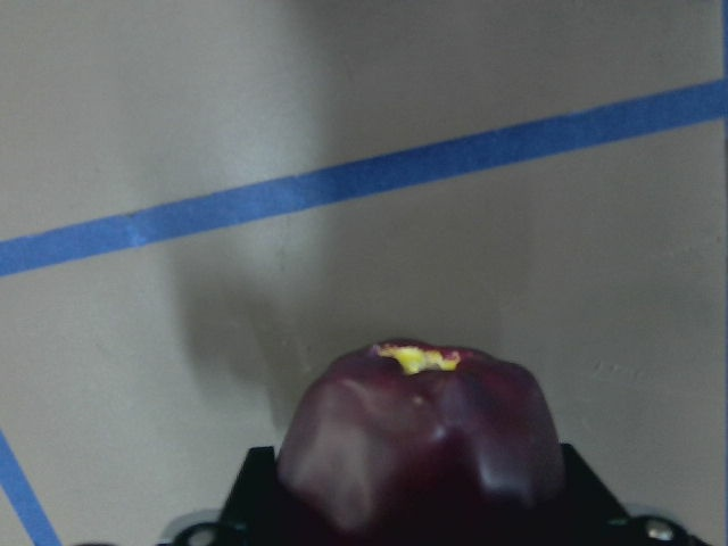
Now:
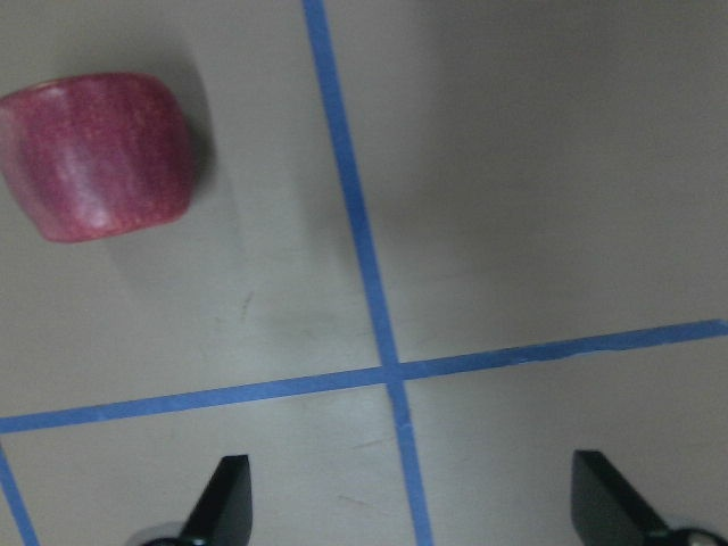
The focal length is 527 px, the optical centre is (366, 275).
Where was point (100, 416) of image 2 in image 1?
[105, 241]
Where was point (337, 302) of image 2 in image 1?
out of view
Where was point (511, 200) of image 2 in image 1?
out of view
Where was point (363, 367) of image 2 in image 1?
[653, 89]
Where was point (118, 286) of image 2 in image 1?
out of view
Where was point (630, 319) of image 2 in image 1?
out of view
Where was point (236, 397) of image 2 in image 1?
[382, 177]
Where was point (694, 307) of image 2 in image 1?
out of view
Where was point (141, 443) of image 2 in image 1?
[192, 290]
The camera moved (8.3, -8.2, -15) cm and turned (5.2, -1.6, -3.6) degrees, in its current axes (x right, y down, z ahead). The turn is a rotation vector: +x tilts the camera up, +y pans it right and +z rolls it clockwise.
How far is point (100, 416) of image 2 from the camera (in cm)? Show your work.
Match in image 1: (105, 241)
Lens distortion: small
Without the rotation = (105, 241) rotated by (-5.2, 1.6, 3.6) degrees = (125, 273)
Shift in y = 273 - 416 = -143 px
Pixels from centre = 273 - 275 = -2 px
Depth = (focal length * move down - pixels from centre * move ahead) / shift = (527 * (-8.2) - (-2) * (-15)) / (-143) = (-4321.4 - 30) / (-143) = -4351.4 / (-143) = 30.4 cm
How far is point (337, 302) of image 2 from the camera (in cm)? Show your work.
Match in image 1: out of view, so can't triangulate
Depth: about 28.0 cm
